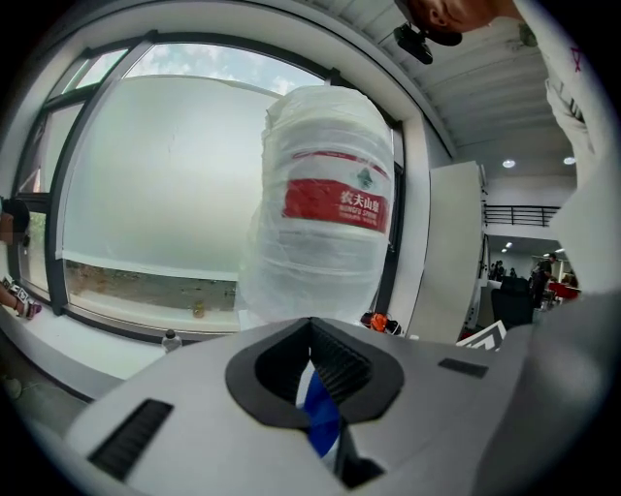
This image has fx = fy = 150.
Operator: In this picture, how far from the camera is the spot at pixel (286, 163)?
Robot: Around 19.2 centimeters
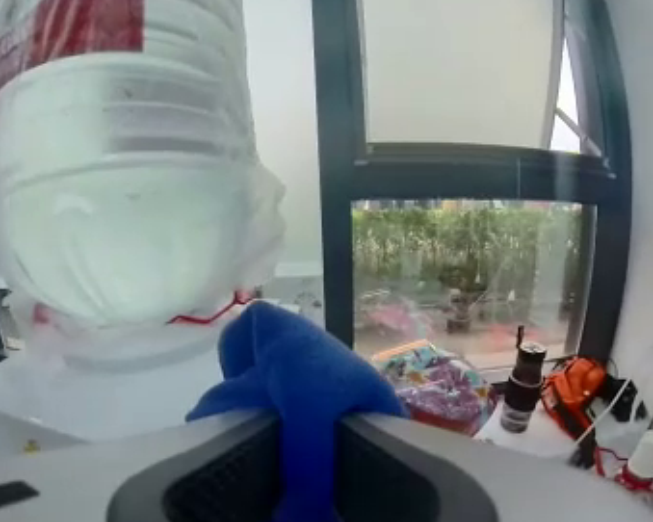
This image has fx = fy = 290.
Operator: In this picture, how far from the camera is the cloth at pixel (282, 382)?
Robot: Around 9.5 centimeters
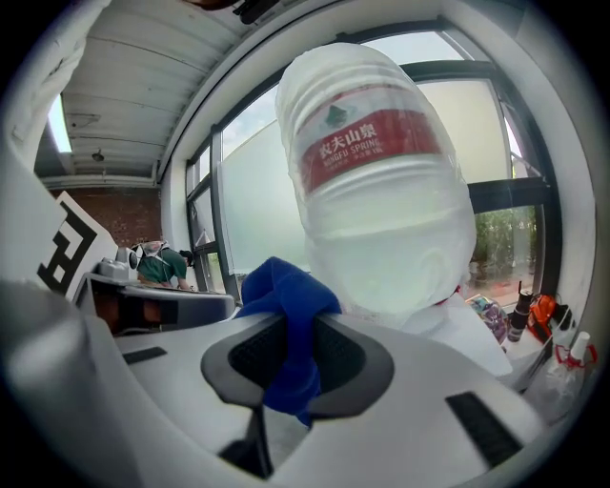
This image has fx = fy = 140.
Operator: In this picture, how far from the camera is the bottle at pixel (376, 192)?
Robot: Around 12.3 centimeters
